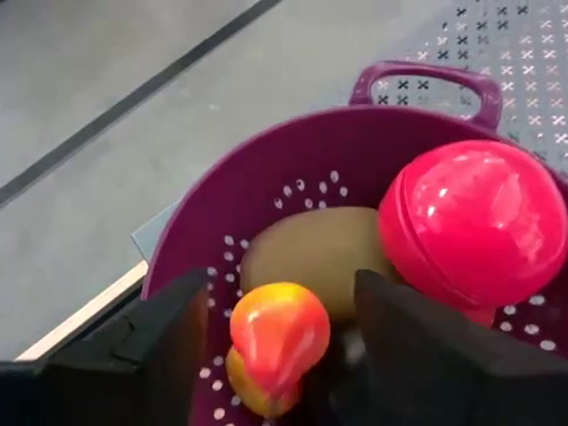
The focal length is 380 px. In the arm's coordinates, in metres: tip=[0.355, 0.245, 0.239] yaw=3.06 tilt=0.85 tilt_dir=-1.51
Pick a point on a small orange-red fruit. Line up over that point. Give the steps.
Small orange-red fruit: at (278, 335)
Spot straight below the gripper: (285, 294)
Gap right in the picture ≈ -0.003 m
Gap up in the picture ≈ -0.013 m
Picture right, in the arm's axes = (cos(yaw), sin(yaw)) = (cos(3.06), sin(3.06)) = (-0.997, 0.082)
Picture up, in the arm's axes = (-sin(yaw), cos(yaw)) = (-0.082, -0.997)
Move = gap right × picture right + gap up × picture up = -0.003 × (-0.997, 0.082) + (-0.013) × (-0.082, -0.997) = (0.004, 0.013) m
New position = tip + move = (0.355, 0.245) + (0.004, 0.013) = (0.359, 0.258) m
Distance to move = √(0.004² + 0.013²) = 0.014 m
Lined up already (within 0.02 m)? 0.014 < 0.02, so yes
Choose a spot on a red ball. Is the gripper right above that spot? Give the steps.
Red ball: at (475, 225)
Spot straight below the gripper: (285, 294)
Gap right in the picture ≈ 0.055 m
Gap up in the picture ≈ 0.014 m
Picture right, in the arm's axes = (cos(yaw), sin(yaw)) = (cos(3.06), sin(3.06)) = (-0.997, 0.082)
Picture up, in the arm's axes = (-sin(yaw), cos(yaw)) = (-0.082, -0.997)
Move = gap right × picture right + gap up × picture up = 0.055 × (-0.997, 0.082) + 0.014 × (-0.082, -0.997) = (-0.056, -0.009) m
New position = tip + move = (0.355, 0.245) + (-0.056, -0.009) = (0.299, 0.236) m
Distance to move = √((-0.056)² + (-0.009)²) = 0.057 m
Lined up (within 0.02 m)? 0.057 ≥ 0.02, so no
